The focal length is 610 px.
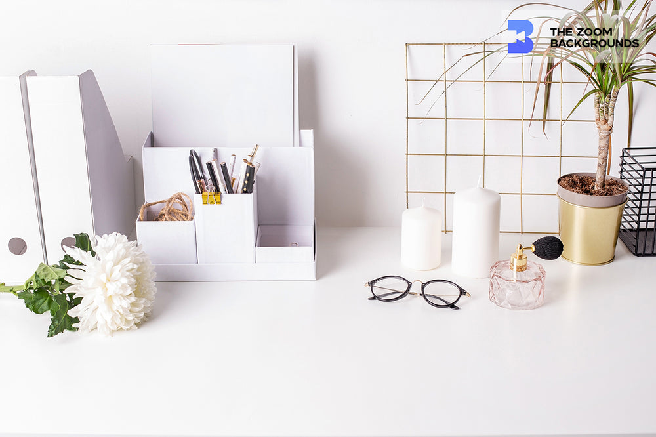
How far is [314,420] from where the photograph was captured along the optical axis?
2.25 feet

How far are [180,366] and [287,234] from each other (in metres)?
0.38

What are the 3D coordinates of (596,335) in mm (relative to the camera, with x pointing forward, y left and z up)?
(846, -375, -163)

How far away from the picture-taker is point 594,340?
83 centimetres

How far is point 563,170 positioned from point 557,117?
0.35 ft

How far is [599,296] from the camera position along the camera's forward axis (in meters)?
0.96

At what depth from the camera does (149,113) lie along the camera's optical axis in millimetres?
1189

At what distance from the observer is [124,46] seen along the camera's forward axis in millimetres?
1150

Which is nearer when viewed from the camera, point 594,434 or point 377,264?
point 594,434

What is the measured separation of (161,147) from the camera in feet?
3.46

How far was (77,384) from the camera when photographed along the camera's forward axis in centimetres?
75

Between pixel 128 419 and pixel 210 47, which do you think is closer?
pixel 128 419

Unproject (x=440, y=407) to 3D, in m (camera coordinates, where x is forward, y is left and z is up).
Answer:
(0.70, -0.13, -0.22)

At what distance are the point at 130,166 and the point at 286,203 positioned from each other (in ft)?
1.09

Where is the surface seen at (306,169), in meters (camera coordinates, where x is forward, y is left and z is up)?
(1.07, 0.04, 0.09)

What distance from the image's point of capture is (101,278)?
83 cm

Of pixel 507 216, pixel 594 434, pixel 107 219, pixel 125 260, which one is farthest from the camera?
pixel 507 216

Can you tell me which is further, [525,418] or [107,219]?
[107,219]

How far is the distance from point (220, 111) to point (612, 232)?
28.7 inches

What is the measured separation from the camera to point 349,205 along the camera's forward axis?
125cm

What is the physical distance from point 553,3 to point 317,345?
0.75 meters

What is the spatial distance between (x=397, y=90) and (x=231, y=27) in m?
0.33

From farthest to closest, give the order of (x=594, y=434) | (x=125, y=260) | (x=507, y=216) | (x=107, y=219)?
1. (x=507, y=216)
2. (x=107, y=219)
3. (x=125, y=260)
4. (x=594, y=434)
